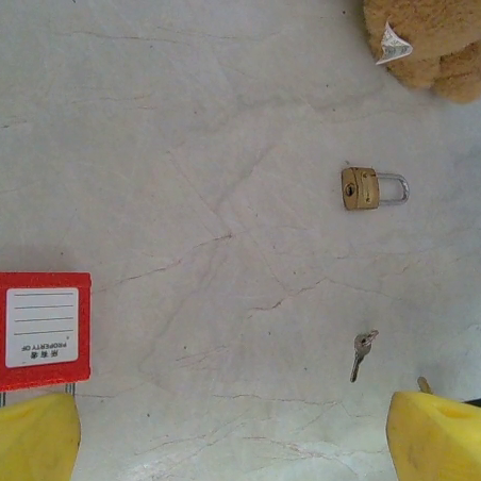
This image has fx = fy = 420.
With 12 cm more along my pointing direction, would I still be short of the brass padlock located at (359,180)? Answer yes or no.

Yes.

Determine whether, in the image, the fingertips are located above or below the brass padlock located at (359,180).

The fingertips appear below the brass padlock located at (359,180) in the image.

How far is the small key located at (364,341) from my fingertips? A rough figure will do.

The small key located at (364,341) is 9 in away.

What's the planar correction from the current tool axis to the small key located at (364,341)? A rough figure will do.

Aligning the claw with the small key located at (364,341) in the gripper frame takes 4 in right and 5 in down.

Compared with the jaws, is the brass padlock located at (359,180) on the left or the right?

Looks like right.

